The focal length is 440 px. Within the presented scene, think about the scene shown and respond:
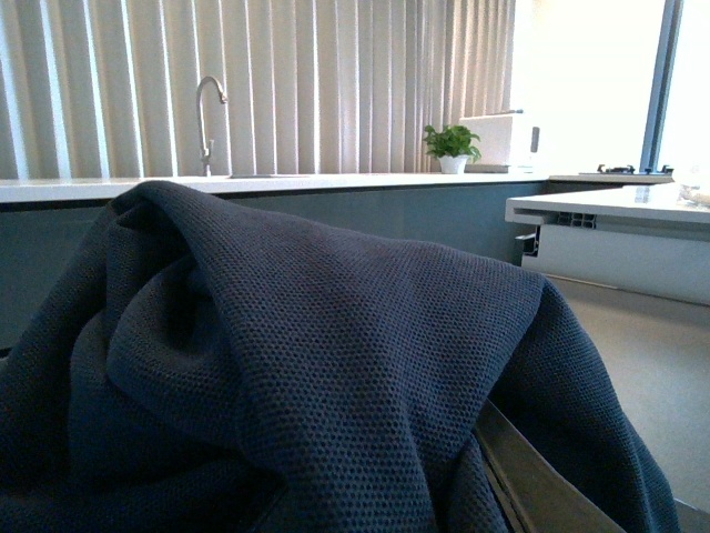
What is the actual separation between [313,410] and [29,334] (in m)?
0.070

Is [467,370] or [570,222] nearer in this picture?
[467,370]

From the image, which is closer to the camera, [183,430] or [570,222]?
[183,430]

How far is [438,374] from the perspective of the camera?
7.2 centimetres

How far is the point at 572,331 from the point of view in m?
0.094

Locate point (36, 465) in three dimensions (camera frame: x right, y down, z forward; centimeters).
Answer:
(-6.2, 3.8, 8.5)

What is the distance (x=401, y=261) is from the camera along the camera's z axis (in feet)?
0.297

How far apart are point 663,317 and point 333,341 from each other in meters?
0.627

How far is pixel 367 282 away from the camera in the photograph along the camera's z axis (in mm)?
80

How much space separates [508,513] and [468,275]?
44mm

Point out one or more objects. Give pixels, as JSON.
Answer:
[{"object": "worktop", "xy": [334, 183]}]

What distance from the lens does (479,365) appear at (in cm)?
7.6

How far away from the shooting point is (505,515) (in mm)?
61

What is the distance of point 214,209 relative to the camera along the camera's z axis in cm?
8.9

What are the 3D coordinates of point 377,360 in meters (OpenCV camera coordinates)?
(0.003, 0.013, 0.067)

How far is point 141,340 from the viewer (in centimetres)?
7.7

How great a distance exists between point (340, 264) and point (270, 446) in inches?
1.35

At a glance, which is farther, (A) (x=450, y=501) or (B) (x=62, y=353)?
(B) (x=62, y=353)
